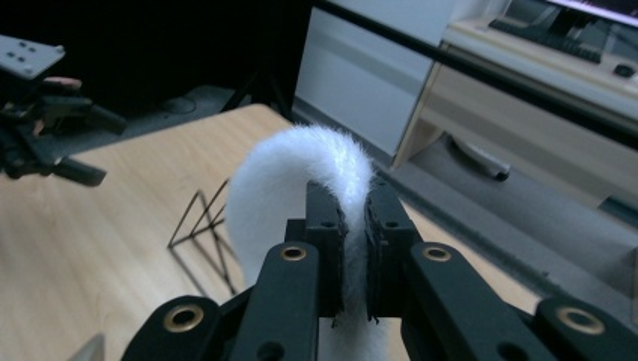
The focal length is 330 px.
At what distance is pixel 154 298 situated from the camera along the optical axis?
15.42 inches

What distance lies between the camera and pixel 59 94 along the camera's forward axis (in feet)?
1.15

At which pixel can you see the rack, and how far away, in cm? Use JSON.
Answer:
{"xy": [202, 226], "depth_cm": 48.6}

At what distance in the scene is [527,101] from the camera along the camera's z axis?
3.048 feet

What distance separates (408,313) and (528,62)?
1.36 metres

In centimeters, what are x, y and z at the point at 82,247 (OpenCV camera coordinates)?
(-30.9, 8.7, 42.4)

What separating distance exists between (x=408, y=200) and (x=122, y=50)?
56.02 inches

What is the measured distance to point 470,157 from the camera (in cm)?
195.8

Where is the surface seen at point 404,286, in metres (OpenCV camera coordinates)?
(0.021, 0.025, 0.078)

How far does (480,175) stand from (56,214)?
1881mm

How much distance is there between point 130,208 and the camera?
0.49 m

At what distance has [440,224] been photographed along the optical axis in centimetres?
146.6

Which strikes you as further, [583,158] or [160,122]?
[160,122]

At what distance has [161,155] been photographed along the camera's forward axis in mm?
587

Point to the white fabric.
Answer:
(301,164)

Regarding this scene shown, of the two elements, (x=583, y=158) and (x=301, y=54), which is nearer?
(x=583, y=158)

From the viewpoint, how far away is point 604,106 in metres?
1.04

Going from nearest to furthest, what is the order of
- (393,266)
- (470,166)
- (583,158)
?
1. (393,266)
2. (583,158)
3. (470,166)

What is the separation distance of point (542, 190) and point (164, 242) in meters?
2.03
